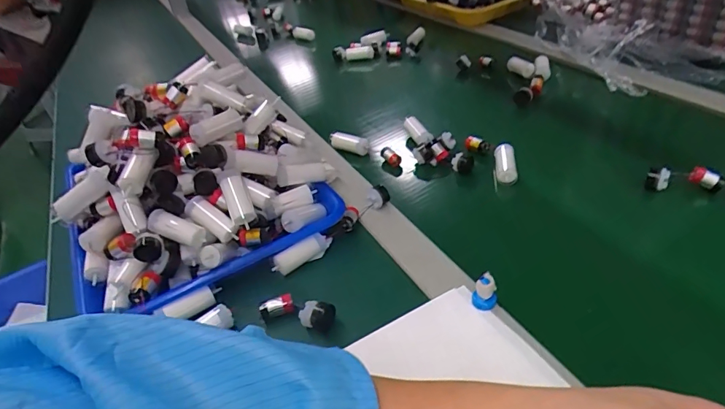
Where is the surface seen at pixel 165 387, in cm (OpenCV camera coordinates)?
(-10.3, 9.5, 23.9)

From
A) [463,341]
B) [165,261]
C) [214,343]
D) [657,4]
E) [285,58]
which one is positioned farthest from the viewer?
[285,58]

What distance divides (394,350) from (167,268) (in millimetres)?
209

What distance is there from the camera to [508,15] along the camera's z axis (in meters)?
0.914

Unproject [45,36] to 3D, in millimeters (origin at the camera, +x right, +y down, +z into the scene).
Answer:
(-1086, -576, 1570)

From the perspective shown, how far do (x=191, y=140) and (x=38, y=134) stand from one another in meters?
1.925

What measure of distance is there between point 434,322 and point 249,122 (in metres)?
0.285

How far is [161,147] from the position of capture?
0.398 meters

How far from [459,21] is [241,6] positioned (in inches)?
23.99

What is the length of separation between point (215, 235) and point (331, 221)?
0.106 m

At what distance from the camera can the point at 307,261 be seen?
1.410 feet

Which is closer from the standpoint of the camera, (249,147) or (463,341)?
(463,341)

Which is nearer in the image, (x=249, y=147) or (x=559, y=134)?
(x=249, y=147)

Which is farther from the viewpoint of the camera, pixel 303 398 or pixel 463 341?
pixel 463 341

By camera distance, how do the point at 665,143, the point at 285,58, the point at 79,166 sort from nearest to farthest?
1. the point at 79,166
2. the point at 665,143
3. the point at 285,58

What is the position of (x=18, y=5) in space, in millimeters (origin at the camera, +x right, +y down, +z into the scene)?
(-1170, -676, 1560)

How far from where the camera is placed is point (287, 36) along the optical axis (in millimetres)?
994

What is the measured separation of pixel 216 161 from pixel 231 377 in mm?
210

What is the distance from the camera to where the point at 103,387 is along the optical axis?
0.688 feet

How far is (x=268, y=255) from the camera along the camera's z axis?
1.350 feet

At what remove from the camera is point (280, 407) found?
24.0 cm

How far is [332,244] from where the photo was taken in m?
0.440

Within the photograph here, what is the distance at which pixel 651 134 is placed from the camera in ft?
2.402
